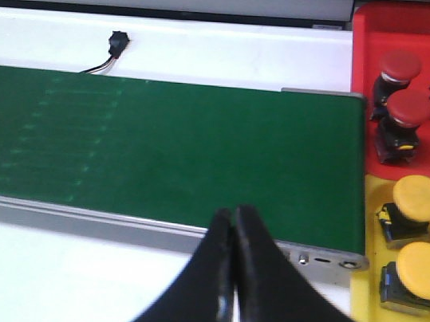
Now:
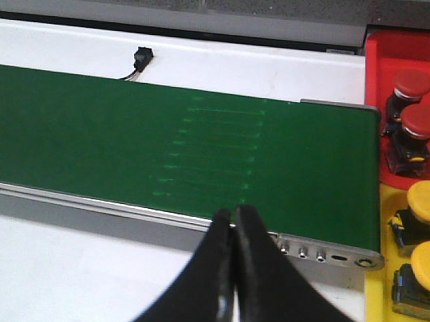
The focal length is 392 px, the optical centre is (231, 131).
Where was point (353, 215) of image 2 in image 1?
[337, 216]
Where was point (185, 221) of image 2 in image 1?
[166, 226]
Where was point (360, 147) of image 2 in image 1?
[345, 140]
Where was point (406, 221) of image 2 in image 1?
[393, 215]
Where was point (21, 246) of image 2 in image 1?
[0, 255]
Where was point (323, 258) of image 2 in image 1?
[305, 261]
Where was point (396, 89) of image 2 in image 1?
[383, 73]
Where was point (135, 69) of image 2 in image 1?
[110, 56]
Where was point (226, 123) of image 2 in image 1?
[205, 118]
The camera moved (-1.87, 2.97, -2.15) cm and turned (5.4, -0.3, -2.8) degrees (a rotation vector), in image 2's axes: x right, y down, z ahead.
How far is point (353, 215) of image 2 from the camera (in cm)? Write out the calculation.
Match in image 1: (337, 216)
Lens distortion: small
Corrected for the turn = (337, 216) rotated by (-5.4, 0.3, 2.8) degrees = (337, 261)
Disparity in y = 261 - 215 = 46 px
Pixels from centre = 261 - 131 = 130 px
Depth = (focal length * move down - pixels from centre * move ahead) / disparity = (392 * 2.97 - 130 * (-2.15)) / 46 = (1164.24 - (-279.5)) / 46 = 1443.74 / 46 = 31.4 cm
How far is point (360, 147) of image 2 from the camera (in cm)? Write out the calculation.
Match in image 1: (345, 140)
Lens distortion: small
Corrected for the turn = (345, 140) rotated by (-5.4, 0.3, 2.8) degrees = (347, 183)
Disparity in y = 183 - 147 = 36 px
Pixels from centre = 183 - 131 = 52 px
Depth = (focal length * move down - pixels from centre * move ahead) / disparity = (392 * 2.97 - 52 * (-2.15)) / 36 = (1164.24 - (-111.8)) / 36 = 1276.04 / 36 = 35.4 cm
